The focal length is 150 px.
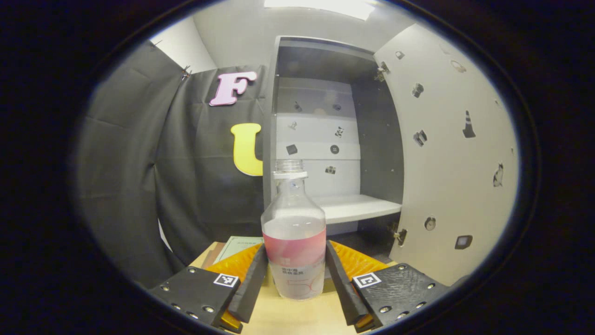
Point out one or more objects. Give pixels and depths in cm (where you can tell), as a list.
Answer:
- open cabinet [325, 139]: 61.8 cm
- clear plastic bottle [294, 241]
- pale green flat mat [239, 244]: 51.3 cm
- white cabinet shelf [355, 207]: 38.3 cm

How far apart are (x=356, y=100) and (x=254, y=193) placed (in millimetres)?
739

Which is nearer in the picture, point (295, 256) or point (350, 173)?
point (295, 256)

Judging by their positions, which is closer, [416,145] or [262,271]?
[262,271]

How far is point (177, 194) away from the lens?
2.188ft

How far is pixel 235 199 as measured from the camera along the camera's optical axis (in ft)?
2.389

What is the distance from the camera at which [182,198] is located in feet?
2.213

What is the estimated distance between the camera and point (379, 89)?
1.327 ft

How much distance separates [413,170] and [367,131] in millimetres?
305

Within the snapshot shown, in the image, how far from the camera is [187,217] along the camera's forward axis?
675 mm

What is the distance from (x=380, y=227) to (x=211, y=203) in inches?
32.12

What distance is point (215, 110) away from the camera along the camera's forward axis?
0.761 m

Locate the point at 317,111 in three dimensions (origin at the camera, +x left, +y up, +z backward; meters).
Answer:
(-0.097, 0.299, -0.625)

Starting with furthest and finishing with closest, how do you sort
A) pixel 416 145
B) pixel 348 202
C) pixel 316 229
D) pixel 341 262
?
1. pixel 348 202
2. pixel 416 145
3. pixel 316 229
4. pixel 341 262

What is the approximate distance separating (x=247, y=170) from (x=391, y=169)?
0.649 meters

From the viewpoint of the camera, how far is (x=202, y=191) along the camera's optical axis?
27.73 inches

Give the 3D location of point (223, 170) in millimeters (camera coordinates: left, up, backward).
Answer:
(390, -10, -731)

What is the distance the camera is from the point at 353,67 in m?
0.461
